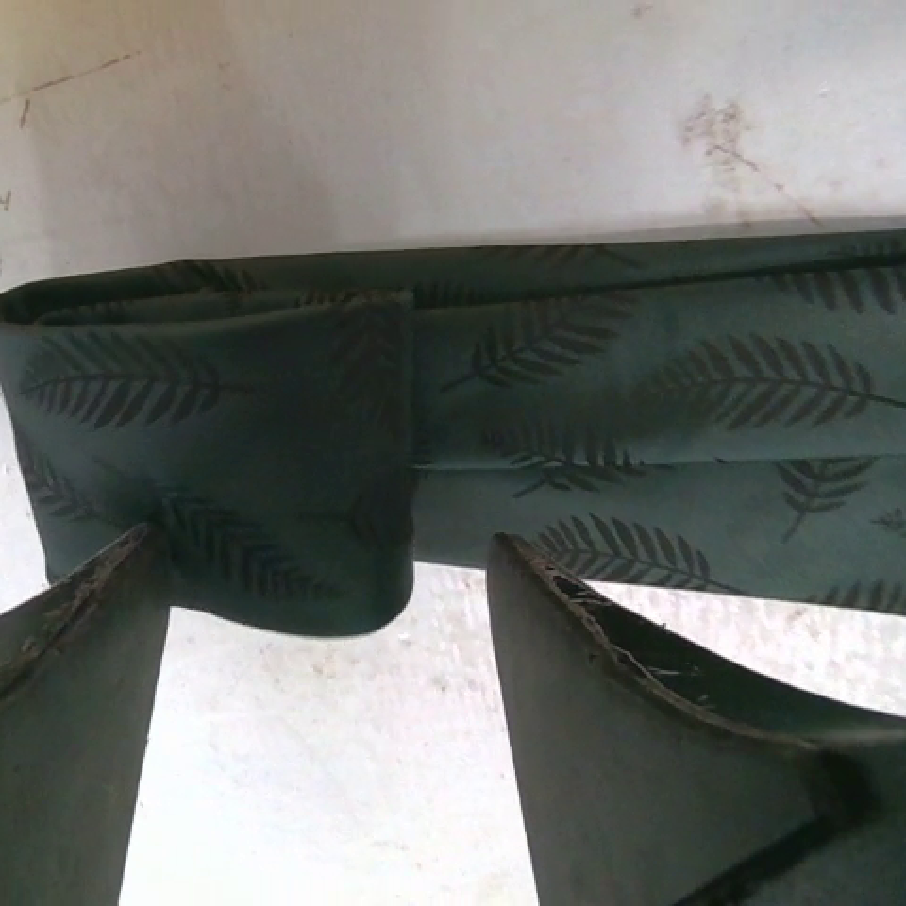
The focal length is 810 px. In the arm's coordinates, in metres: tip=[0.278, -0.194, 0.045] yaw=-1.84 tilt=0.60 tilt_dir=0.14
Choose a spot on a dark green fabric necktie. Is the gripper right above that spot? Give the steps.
Dark green fabric necktie: at (803, 416)
Going straight down, the gripper lands at: (320, 551)
Offset right in the image: about 0.081 m
Offset up in the image: about 0.025 m
Image right, in the arm's axes = (cos(yaw), sin(yaw)) = (cos(-1.84), sin(-1.84)) = (-0.266, -0.964)
Image up, in the arm's axes = (-sin(yaw), cos(yaw)) = (0.964, -0.266)
Move = offset right * image right + offset up * image up = 0.081 * (-0.266, -0.964) + 0.025 * (0.964, -0.266) = (0.003, -0.085) m
Goal = tip + move = (0.278, -0.194) + (0.003, -0.085) = (0.281, -0.279) m
Length of the move = sqrt(0.003^2 + (-0.085)^2) = 0.085 m
Lined up (within 0.02 m)? 0.085 >= 0.02, so no
